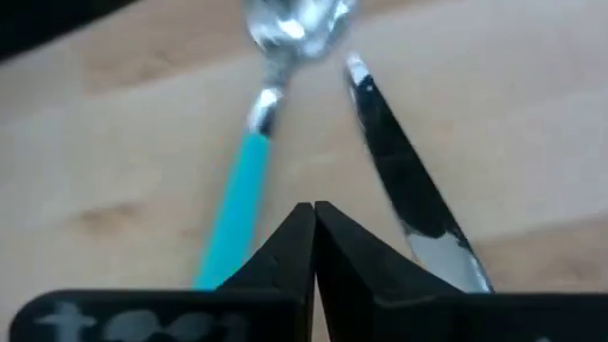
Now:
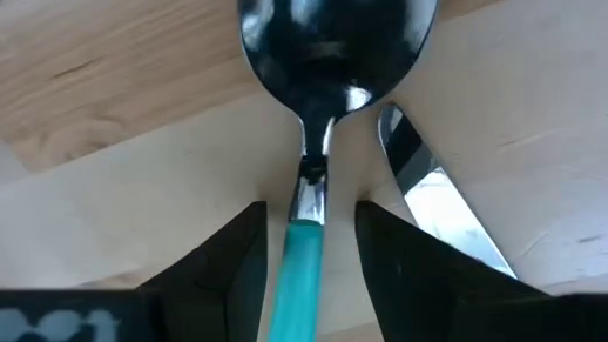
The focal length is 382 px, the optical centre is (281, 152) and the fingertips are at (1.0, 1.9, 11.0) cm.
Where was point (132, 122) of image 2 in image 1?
[176, 62]
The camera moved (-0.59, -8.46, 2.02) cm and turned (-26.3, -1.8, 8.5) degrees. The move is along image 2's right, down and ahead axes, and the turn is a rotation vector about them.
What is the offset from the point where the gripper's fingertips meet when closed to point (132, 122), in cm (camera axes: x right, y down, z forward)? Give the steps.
Match in image 1: (176, 62)
Lens distortion: small
Without the rotation = (176, 62) rotated by (26.3, 1.8, -8.5) degrees = (135, -138)
Shift in y = -138 − 122 = -260 px
Pixels from centre = -138 − 152 = -290 px
Depth = (focal length × move down − pixels from centre × move ahead) / shift = (382 × (-8.46) − (-290) × 2.02) / (-260) = (-3231.72 − (-585.8)) / (-260) = -2645.92 / (-260) = 10.2 cm
Right of the camera = (x − centre x) × depth / focal length = (132 − 281) × 10.2 / 382 = -4.0 cm
Down from the camera = (y − centre y) × depth / focal length = (122 − 152) × 10.2 / 382 = -0.8 cm
Offset = (right, down, depth) − fingertips = (-4.0, -0.8, 10.2) − (1.0, 1.9, 11.0) = (-5.0, -2.7, -0.8) cm
Between the fingers? no
